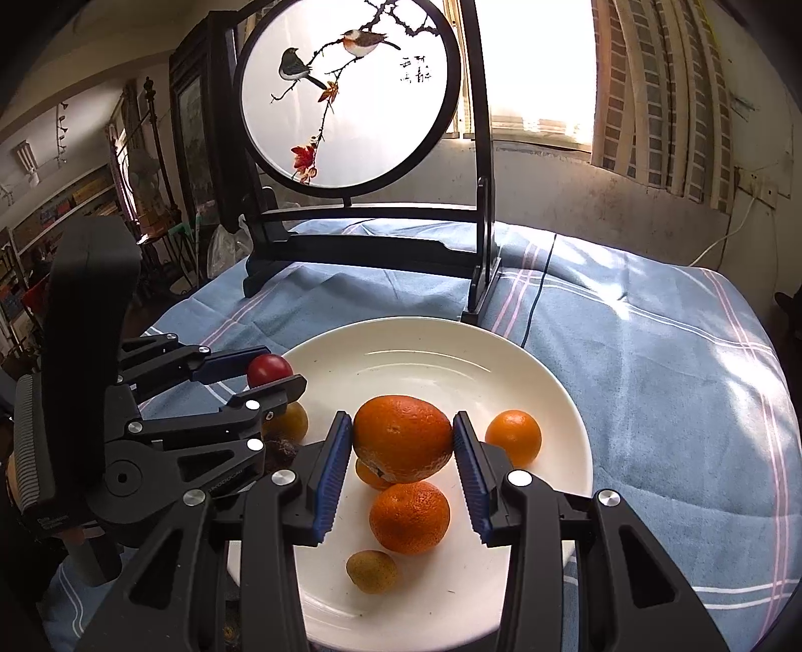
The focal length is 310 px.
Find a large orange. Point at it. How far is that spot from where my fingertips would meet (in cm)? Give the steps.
Where the fingertips would meet: at (405, 426), depth ~ 12.9 cm
Large orange: at (402, 435), depth ~ 10.8 cm
Forward = object depth - fingertip depth = 10.8 - 12.9 = -2.1 cm
Right of the fingertips ~ -0.1 cm
Down from the fingertips ~ -0.3 cm
Straight-line distance = sqrt(forward**2 + right**2 + down**2) = sqrt((-2.1)**2 + (-0.1)**2 + (-0.3)**2) = 2.1 cm
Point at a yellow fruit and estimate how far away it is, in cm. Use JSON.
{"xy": [371, 569], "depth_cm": 12.5}
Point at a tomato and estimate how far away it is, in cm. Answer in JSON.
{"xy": [268, 367], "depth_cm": 17.5}
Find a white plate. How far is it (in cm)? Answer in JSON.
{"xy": [446, 598], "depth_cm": 12.3}
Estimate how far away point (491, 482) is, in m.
0.08
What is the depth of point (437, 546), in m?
0.15
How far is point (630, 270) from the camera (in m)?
0.37
